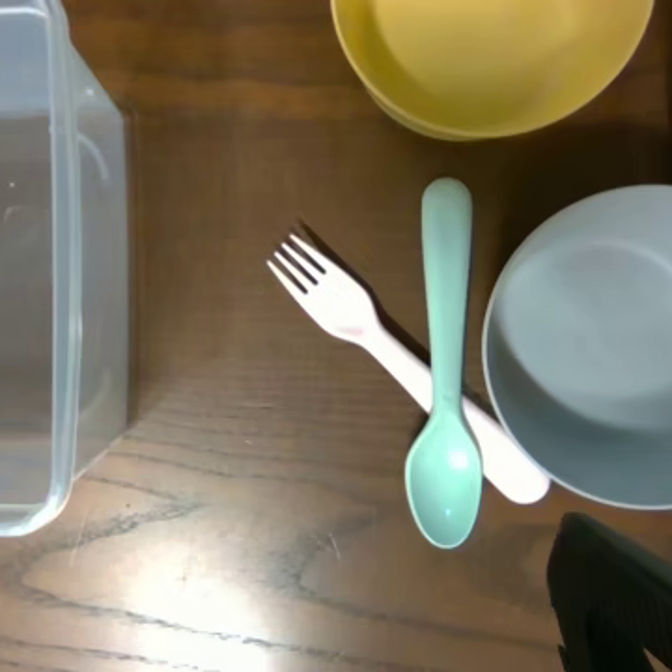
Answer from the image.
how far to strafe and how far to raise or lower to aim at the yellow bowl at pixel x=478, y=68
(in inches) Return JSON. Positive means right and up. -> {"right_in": 4.0, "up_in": 2.7}
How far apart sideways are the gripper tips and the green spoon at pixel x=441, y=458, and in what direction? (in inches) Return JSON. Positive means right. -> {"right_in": 3.3}
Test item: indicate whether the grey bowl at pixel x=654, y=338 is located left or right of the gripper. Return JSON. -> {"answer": "right"}
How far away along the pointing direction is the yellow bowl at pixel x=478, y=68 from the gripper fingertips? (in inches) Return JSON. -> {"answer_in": 8.9}
